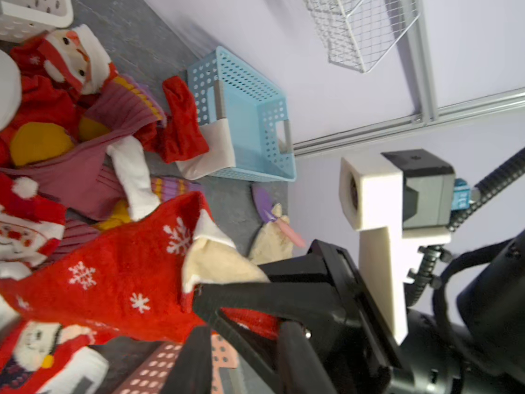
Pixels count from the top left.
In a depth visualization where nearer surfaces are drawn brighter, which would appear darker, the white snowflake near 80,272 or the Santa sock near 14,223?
The Santa sock
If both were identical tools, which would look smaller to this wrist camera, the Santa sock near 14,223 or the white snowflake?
The Santa sock
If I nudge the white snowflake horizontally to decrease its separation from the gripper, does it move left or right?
Right
